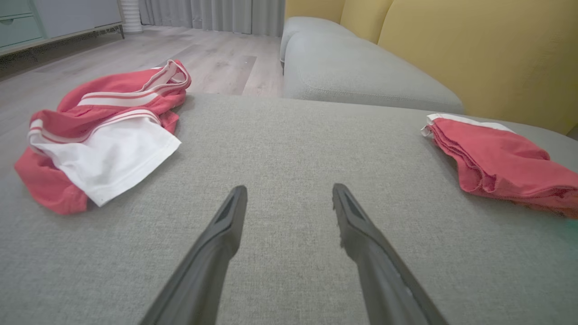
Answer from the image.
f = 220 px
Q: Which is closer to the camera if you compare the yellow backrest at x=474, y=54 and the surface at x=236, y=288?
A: The surface at x=236, y=288.
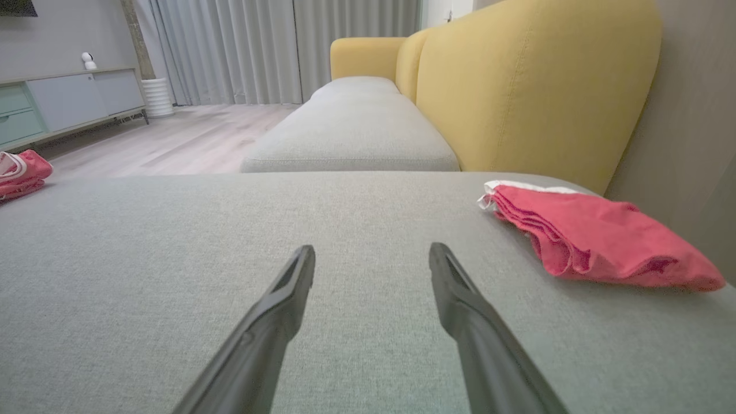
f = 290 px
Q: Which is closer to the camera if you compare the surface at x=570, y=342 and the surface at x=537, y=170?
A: The surface at x=570, y=342.
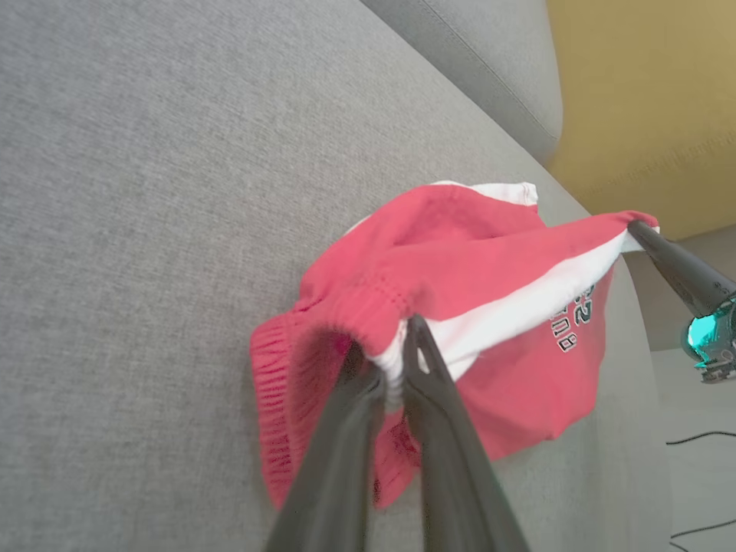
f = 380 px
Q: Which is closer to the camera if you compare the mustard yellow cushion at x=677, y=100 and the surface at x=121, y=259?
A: The surface at x=121, y=259.
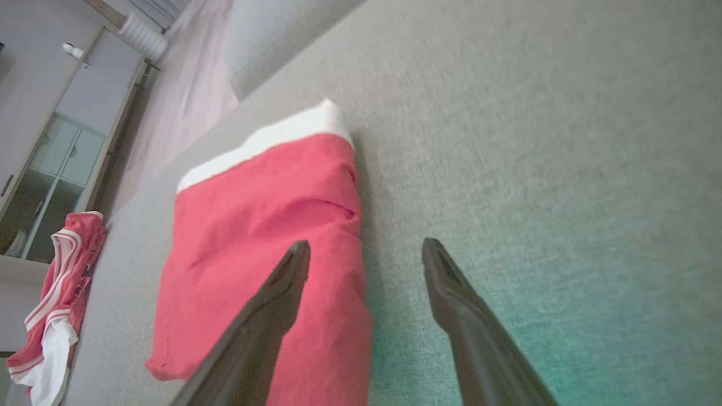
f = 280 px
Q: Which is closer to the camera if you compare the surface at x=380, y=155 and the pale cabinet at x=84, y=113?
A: The surface at x=380, y=155.
